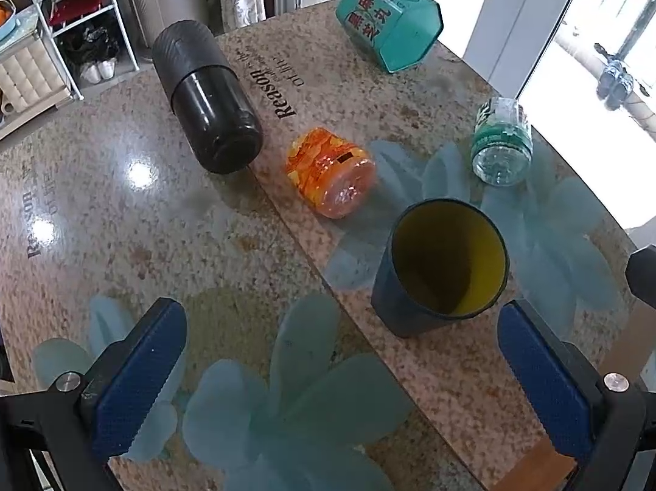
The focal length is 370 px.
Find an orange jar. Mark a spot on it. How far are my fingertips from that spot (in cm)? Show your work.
Where the fingertips would meet: pixel (347, 292), depth ≈ 13.1 cm
Orange jar: pixel (331, 172), depth ≈ 29.1 cm
Ahead = object depth - fingertip depth = 29.1 - 13.1 = 16.0 cm
Right of the fingertips ≈ -1.2 cm
Down from the fingertips ≈ -5.3 cm
Straight-line distance = √(ahead² + right² + down²) = √(16.0² + (-1.2)² + (-5.3)²) = 16.9 cm
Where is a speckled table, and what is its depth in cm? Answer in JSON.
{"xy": [112, 186], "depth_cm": 33.4}
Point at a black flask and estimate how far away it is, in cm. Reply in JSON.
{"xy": [207, 98], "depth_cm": 31.5}
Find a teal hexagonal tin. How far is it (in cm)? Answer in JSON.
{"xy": [391, 22], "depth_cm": 37.8}
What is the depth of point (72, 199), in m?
0.32
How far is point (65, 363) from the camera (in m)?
0.24
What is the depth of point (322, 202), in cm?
30.1
